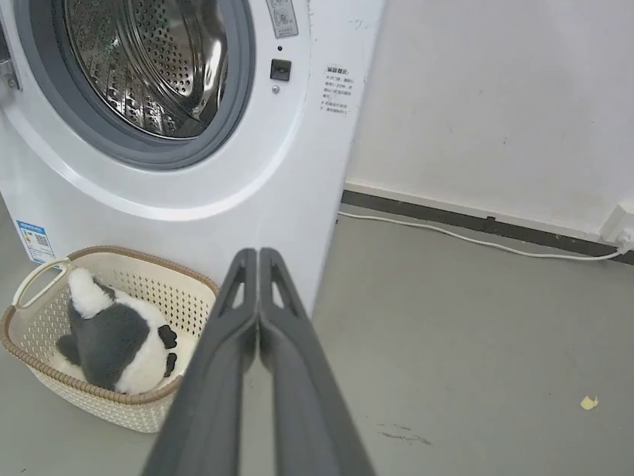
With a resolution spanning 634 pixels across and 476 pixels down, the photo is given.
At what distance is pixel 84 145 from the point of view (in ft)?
1.700

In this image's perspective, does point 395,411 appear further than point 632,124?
No

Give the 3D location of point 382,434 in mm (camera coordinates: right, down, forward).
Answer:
(100, 306, 603)

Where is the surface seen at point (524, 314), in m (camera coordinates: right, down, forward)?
(0.429, 0.161, 0.861)

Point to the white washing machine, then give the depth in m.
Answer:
(191, 187), 0.524 m

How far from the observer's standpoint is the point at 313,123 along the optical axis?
1.388 ft

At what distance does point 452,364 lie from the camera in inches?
28.78

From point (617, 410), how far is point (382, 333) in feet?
1.329

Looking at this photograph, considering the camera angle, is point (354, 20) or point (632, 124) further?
point (632, 124)

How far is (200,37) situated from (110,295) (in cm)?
54.4

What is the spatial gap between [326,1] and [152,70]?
0.545m

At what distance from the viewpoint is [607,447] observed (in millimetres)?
652

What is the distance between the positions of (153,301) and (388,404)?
1.447 feet

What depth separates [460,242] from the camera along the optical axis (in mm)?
1038

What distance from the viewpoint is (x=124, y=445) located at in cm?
50.0

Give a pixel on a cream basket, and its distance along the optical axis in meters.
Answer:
(31, 325), 0.502 meters

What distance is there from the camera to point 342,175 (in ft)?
1.496

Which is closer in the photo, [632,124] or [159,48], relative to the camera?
[159,48]

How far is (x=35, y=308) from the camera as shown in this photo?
509mm
